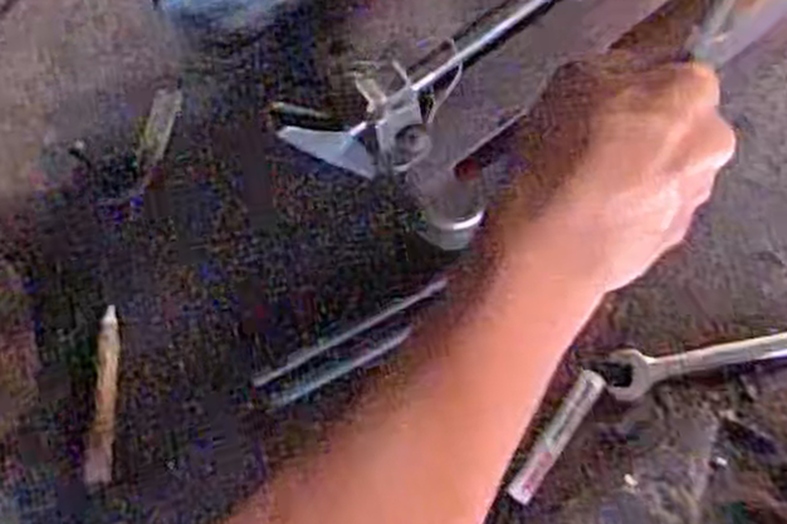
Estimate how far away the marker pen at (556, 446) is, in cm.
64.7
